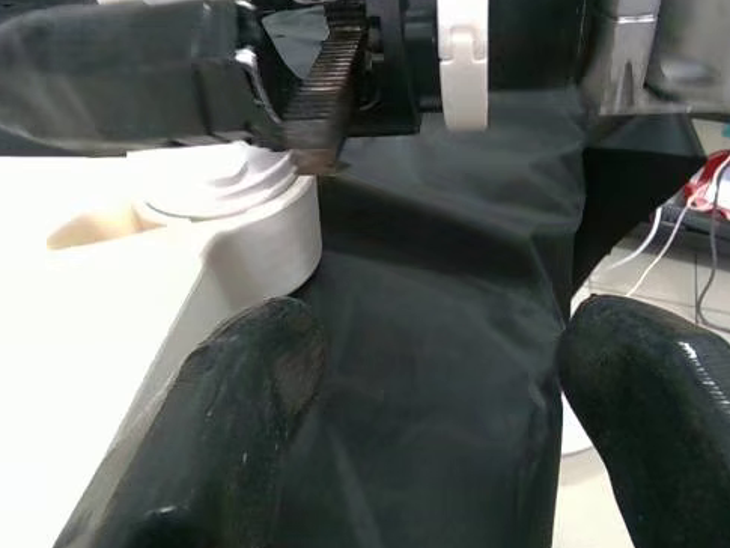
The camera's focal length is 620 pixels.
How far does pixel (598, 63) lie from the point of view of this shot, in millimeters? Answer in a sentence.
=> In this image, the depth of pixel (598, 63) is roughly 115 mm.
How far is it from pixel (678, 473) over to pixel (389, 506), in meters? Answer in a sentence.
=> Measured point to point, pixel (678, 473) and pixel (389, 506) are 0.078 m apart.
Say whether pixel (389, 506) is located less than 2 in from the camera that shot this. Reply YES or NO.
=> NO
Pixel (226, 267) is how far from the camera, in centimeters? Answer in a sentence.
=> The estimated depth of pixel (226, 267) from the camera is 16.2 cm.
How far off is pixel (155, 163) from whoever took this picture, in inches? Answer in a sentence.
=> Along the camera's viewing axis, pixel (155, 163) is 6.2 in out.
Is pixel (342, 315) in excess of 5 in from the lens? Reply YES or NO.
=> YES
